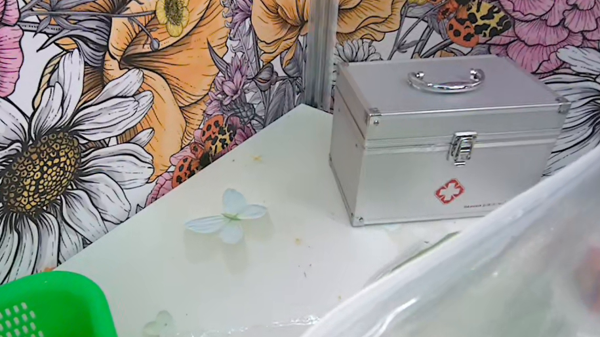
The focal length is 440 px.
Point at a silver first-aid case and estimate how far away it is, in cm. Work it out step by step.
Location: (445, 134)
Edge pixels: (445, 58), (454, 217)
Apparent size = sqrt((454 - 445)**2 + (217 - 58)**2) = 159 px
Actual size ~ 20.9 cm
Distance = focal length * actual size / apparent size = 440 * 20.9 / 159 = 57.8 cm
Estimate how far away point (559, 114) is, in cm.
53.8
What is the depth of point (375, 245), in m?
0.594
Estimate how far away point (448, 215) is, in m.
0.619
